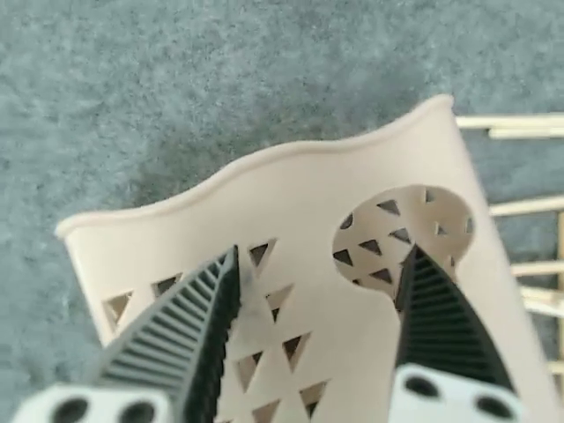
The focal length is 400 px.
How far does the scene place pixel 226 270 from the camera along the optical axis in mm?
120

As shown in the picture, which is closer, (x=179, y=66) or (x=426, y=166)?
(x=426, y=166)

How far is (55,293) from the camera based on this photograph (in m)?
0.18

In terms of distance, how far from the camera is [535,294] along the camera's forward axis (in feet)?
0.59

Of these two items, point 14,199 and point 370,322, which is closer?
point 370,322

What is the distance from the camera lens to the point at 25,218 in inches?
7.35

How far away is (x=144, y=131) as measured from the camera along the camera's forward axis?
19.1 centimetres

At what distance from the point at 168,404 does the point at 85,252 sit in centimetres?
9.1

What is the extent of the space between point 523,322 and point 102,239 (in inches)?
6.22

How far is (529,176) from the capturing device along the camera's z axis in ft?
0.64

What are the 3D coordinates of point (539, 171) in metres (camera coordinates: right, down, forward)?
(0.129, -0.018, 0.194)

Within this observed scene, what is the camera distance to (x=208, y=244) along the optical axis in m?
0.15

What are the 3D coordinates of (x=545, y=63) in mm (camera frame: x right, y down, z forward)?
(136, -72, 200)

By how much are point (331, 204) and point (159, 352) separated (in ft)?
0.27

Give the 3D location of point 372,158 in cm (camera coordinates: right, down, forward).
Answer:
(3.7, -1.9, 15.0)

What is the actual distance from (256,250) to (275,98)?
0.08m

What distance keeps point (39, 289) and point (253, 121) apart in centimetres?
12.4

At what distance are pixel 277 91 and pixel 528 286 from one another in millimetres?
149

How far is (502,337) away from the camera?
0.486ft

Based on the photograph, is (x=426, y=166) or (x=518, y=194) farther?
(x=518, y=194)

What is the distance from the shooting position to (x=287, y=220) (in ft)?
0.49
